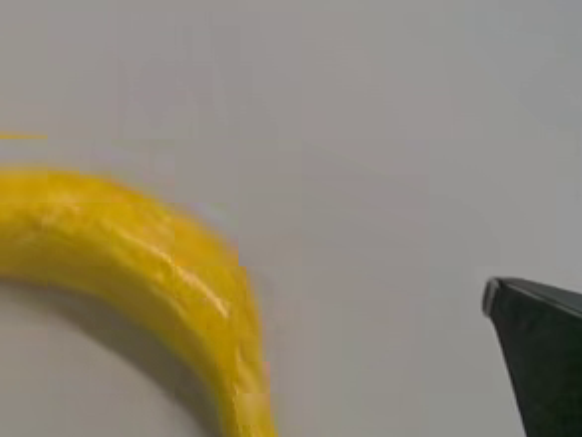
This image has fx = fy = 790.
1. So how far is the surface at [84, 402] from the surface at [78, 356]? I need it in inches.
roughly 0.5 inches
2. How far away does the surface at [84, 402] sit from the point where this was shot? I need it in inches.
The surface at [84, 402] sits about 6.9 inches away.
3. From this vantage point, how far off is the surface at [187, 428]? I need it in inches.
6.9 inches from the camera.
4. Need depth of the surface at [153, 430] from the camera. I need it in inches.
I'd estimate 6.9 inches.
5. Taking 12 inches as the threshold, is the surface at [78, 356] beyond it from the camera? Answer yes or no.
No
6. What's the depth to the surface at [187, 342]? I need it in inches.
Maybe 6.9 inches.
